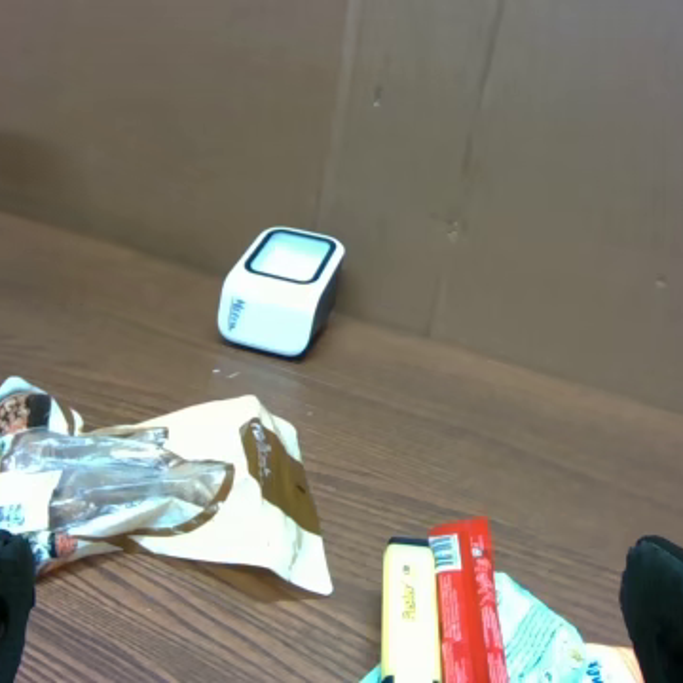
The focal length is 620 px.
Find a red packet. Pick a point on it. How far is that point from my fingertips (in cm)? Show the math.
Where the fingertips would meet: pixel (329, 565), depth ≈ 9.5 cm
Red packet: pixel (460, 539), depth ≈ 32.7 cm
Forward = object depth - fingertip depth = 32.7 - 9.5 = 23.2 cm
Right of the fingertips ≈ 6.9 cm
Down from the fingertips ≈ 7.2 cm
Total distance = √(forward² + right² + down²) = √(23.2² + 6.9² + 7.2²) = 25.3 cm
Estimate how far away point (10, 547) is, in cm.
9.0
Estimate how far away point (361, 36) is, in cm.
58.7
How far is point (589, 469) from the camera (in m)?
0.467
